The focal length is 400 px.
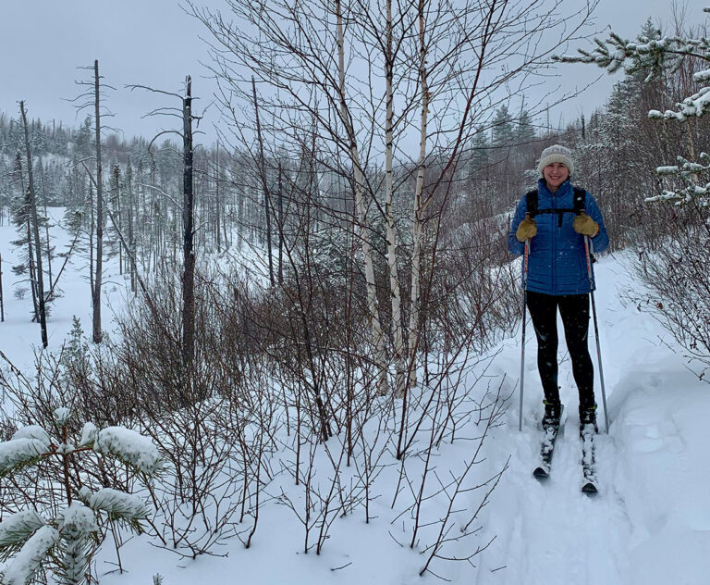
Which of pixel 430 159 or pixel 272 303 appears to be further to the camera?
pixel 272 303

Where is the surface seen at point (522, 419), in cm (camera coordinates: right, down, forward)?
(140, 106, 337)

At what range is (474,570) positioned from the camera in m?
1.89

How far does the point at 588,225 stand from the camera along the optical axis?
286 cm

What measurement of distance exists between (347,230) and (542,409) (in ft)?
7.79

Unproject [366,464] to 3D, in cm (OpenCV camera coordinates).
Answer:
(7, 103, 242)

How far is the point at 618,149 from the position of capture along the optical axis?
55.2 ft

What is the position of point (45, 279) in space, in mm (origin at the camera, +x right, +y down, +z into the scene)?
(-31621, -1371, 41312)

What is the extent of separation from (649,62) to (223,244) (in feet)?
188

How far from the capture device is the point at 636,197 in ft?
44.8

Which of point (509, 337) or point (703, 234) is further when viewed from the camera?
point (509, 337)

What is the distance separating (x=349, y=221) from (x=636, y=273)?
8584mm

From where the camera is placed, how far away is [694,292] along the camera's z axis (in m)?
5.58

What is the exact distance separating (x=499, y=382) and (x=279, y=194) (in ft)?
9.23

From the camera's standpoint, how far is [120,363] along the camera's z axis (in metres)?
7.08

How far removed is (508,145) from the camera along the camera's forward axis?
285cm

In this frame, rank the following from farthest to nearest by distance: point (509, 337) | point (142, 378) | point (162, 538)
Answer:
point (509, 337) → point (142, 378) → point (162, 538)

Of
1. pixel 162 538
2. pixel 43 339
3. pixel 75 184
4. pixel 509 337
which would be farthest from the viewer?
pixel 75 184

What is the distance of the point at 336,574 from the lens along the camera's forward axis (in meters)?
1.69

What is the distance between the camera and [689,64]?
7.38 metres

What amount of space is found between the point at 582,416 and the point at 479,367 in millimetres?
1293

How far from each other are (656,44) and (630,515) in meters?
2.83

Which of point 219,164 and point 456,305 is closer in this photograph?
point 219,164
